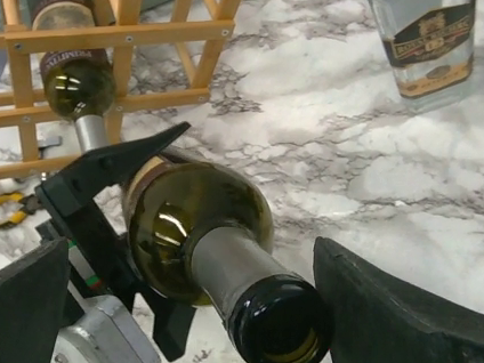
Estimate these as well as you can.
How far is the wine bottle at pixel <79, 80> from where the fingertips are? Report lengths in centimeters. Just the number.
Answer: 34.9
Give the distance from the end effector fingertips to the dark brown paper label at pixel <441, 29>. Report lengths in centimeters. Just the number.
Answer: 27.2
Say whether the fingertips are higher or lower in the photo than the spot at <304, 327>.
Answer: higher
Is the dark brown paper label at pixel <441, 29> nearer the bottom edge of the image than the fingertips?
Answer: no
